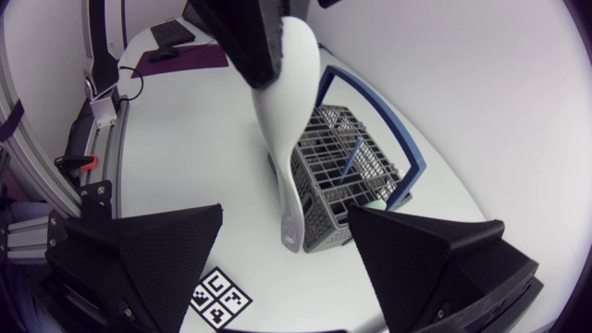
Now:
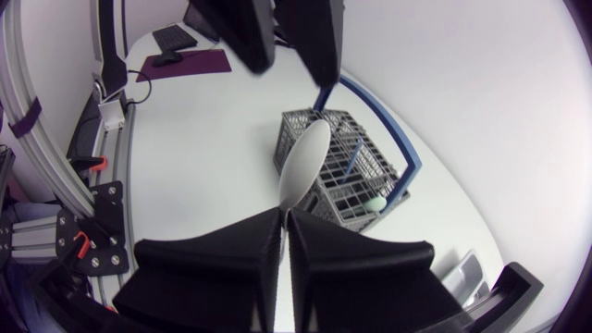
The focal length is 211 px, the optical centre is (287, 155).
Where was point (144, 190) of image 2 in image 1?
[135, 189]
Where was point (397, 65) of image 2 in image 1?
[399, 61]
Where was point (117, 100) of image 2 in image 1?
[108, 97]
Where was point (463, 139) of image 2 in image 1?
[467, 138]
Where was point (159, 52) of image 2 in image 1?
[156, 47]
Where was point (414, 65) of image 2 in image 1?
[417, 61]
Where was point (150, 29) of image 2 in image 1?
[148, 24]
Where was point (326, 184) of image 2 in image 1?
[322, 185]
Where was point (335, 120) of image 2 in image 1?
[333, 116]
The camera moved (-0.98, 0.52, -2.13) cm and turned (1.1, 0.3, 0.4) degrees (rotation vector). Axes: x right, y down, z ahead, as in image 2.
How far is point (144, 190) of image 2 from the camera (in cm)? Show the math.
In image 1: (135, 189)
Lens distortion: too large to triangulate
Estimated depth ≈ 32.2 cm
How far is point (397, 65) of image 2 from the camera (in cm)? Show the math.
In image 1: (399, 61)
Lens distortion: too large to triangulate
Estimated depth ≈ 69.6 cm
